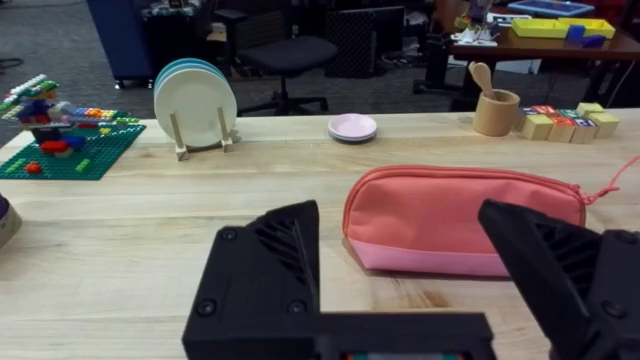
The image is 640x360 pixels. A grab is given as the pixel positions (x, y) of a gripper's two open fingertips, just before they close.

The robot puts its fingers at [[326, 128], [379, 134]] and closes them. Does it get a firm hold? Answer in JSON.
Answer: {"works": true}

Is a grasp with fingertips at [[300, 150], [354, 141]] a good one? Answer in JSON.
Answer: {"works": false, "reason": "finger_hits_object"}

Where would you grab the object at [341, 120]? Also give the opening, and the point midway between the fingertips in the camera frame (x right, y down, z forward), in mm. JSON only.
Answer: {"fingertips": [[325, 131], [379, 133]], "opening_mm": 90, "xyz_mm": [58, -85, 604]}

